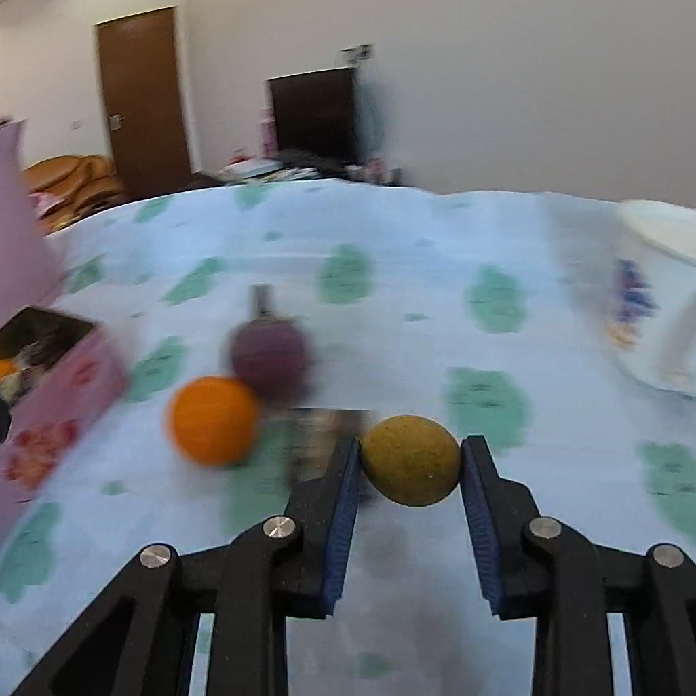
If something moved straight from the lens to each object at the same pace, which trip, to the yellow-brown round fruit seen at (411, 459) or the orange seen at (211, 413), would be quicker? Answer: the yellow-brown round fruit
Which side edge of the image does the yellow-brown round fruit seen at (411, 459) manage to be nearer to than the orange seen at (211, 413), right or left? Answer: right
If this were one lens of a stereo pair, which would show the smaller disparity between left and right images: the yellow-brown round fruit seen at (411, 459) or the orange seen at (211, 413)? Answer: the orange
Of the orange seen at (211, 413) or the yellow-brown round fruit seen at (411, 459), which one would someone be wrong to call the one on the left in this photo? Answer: the yellow-brown round fruit
